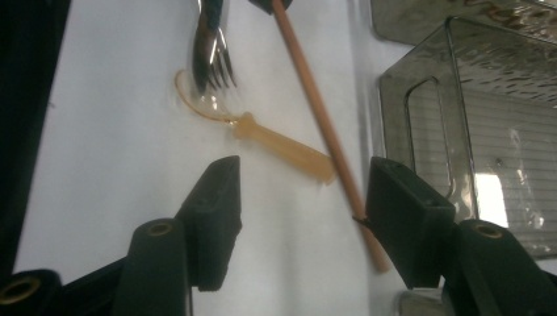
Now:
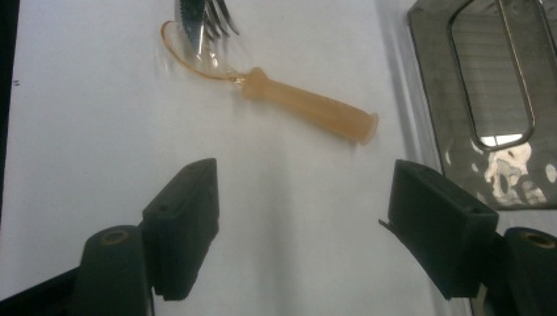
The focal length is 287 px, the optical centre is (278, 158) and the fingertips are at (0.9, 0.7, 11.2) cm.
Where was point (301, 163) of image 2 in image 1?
[275, 194]
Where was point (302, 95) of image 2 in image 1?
[282, 139]
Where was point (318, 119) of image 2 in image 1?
[293, 160]
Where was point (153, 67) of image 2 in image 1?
[163, 104]
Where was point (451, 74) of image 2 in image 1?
[403, 132]
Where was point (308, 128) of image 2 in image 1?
[284, 166]
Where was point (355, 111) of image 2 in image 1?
[323, 157]
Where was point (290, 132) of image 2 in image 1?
[268, 168]
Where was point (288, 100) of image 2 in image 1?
[270, 142]
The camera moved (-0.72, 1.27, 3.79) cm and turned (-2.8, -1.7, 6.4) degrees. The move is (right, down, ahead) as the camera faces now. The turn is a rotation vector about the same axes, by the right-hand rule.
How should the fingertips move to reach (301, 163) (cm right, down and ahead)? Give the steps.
Same point in image 1: (275, 194)
Lens distortion: small
Without the rotation = (275, 194) rotated by (2.8, 1.7, -6.4) degrees = (287, 180)
Disparity in y = 180 - 163 = 17 px
Pixels from centre = 180 - 158 = 22 px
Depth = (focal length * move down - pixels from centre * move ahead) / disparity = (287 * 1.27 - 22 * 3.79) / 17 = (364.49 - 83.38) / 17 = 281.11 / 17 = 16.5 cm
Right of the camera = (x - centre x) * depth / focal length = (301 - 278) * 16.5 / 287 = 1.3 cm
Down from the camera = (y - centre y) * depth / focal length = (163 - 158) * 16.5 / 287 = 0.3 cm
Offset = (right, down, depth) - fingertips = (1.3, 0.3, 16.5) - (0.9, 0.7, 11.2) = (0.4, -0.4, 5.3) cm
Between the fingers? no
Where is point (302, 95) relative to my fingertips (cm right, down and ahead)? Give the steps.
Same point in image 1: (282, 139)
Lens distortion: small
Without the rotation = (282, 139) rotated by (2.8, 1.7, -6.4) degrees = (288, 124)
Disparity in y = 124 - 95 = 29 px
Pixels from centre = 124 - 158 = -34 px
Depth = (focal length * move down - pixels from centre * move ahead) / disparity = (287 * 1.27 - (-34) * 3.79) / 29 = (364.49 - (-128.86)) / 29 = 493.35 / 29 = 17.0 cm
Right of the camera = (x - centre x) * depth / focal length = (302 - 278) * 17.0 / 287 = 1.4 cm
Down from the camera = (y - centre y) * depth / focal length = (95 - 158) * 17.0 / 287 = -3.7 cm
Offset = (right, down, depth) - fingertips = (1.4, -3.7, 17.0) - (0.9, 0.7, 11.2) = (0.5, -4.4, 5.8) cm
Between the fingers? no
